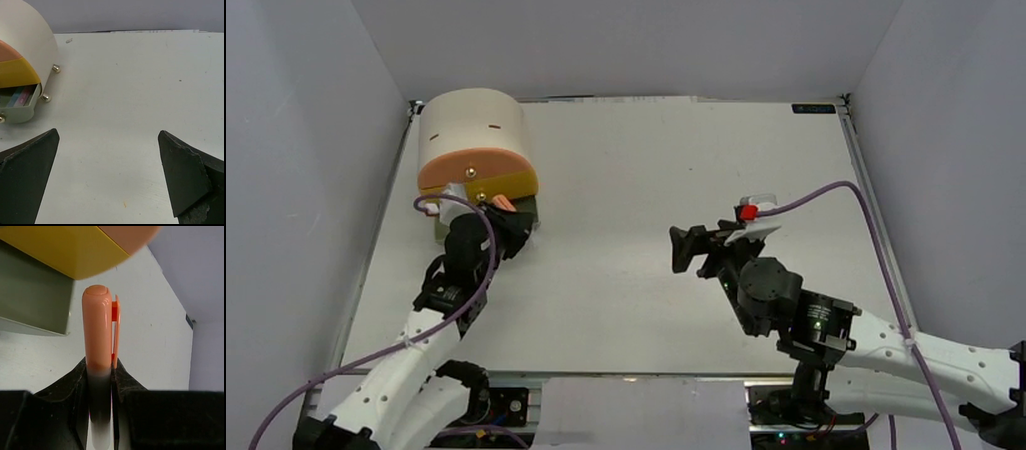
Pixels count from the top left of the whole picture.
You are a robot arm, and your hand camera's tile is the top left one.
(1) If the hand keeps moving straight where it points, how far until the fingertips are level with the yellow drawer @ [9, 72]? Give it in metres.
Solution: Looks like 0.273 metres.
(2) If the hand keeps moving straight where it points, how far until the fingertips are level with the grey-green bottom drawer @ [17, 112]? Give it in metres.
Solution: Looks like 0.213 metres.
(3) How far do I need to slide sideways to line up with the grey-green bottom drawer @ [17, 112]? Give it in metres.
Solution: Just about 0.245 metres left.
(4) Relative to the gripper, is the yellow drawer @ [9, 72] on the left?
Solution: Yep.
